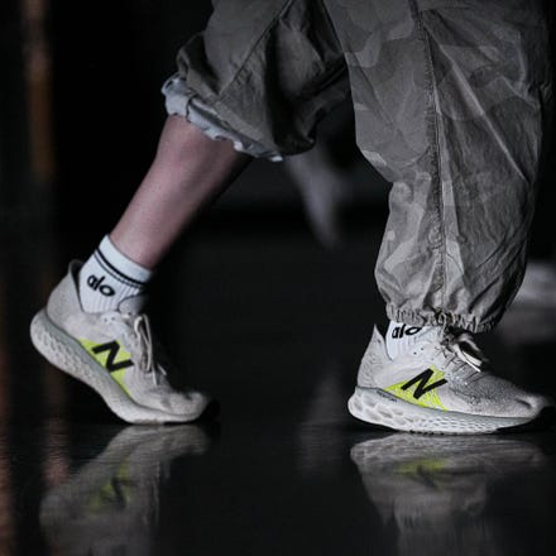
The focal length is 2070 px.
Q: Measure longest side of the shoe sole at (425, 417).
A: Around 0.9 feet long.
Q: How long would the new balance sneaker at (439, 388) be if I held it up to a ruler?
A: 0.9 feet, roughly.
